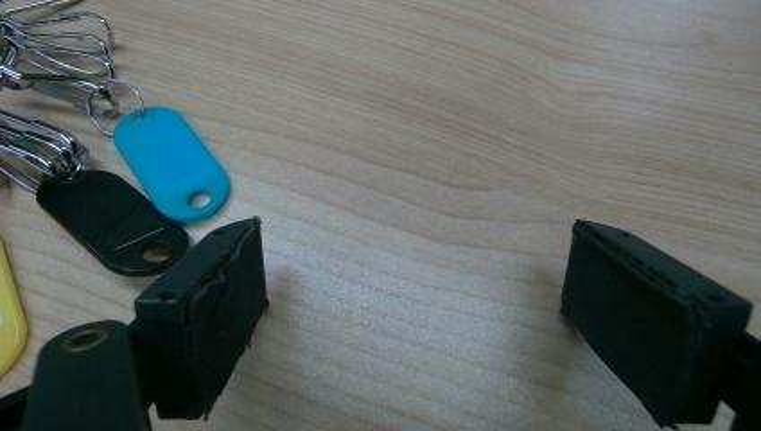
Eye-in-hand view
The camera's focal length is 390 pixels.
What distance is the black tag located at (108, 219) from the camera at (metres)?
~0.110 metres
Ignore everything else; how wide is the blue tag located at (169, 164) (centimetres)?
~2.2 centimetres
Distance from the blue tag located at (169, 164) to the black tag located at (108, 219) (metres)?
~0.023 metres
